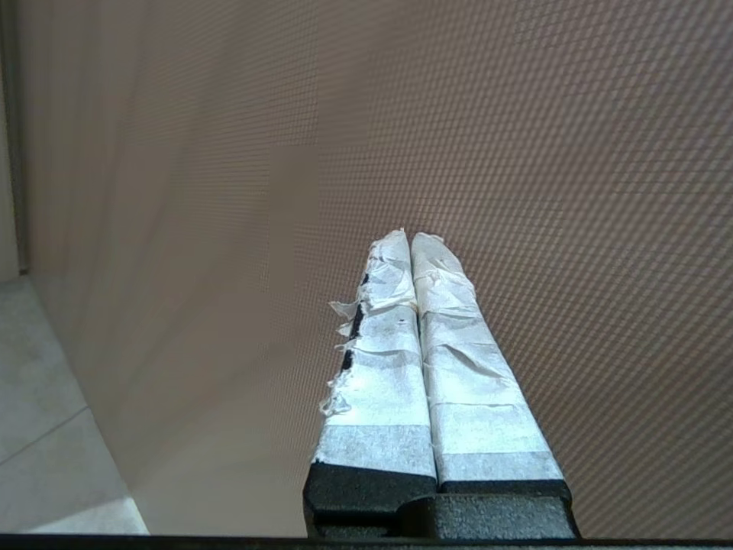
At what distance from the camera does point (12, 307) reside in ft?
2.296

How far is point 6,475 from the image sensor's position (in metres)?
0.633

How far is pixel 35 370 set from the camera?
2.265 ft

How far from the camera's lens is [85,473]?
0.682 metres

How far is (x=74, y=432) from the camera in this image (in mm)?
691

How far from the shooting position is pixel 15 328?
0.693 metres

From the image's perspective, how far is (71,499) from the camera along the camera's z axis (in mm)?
662

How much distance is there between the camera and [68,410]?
696 mm
